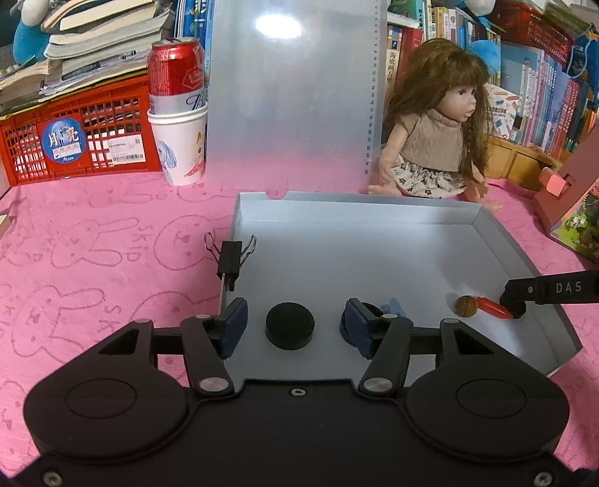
Give an estimate of the distance between the surface at (334,229) and the surface at (179,52).
[a] 54.9 cm
[b] 37.0 cm
[c] 24.9 cm
[c] 24.9 cm
In this picture, how far from the camera is the surface at (179,52)?
[a] 34.6 cm
[b] 53.0 cm
[c] 22.6 cm
[d] 81.2 cm
[c] 22.6 cm
How far does the surface at (196,335) lie from the point of view of this shot?
[a] 14.4 cm
[b] 4.9 cm
[c] 24.6 cm
[d] 8.4 cm
[d] 8.4 cm
How far off is the surface at (347,122) from the surface at (112,188)?
[a] 32.8 cm
[b] 70.9 cm
[c] 153.4 cm
[d] 331.8 cm
[a] 32.8 cm
Let me check the distance from the surface at (347,273) to the surface at (263,49).
[a] 59.4 cm
[b] 28.0 cm
[b] 28.0 cm
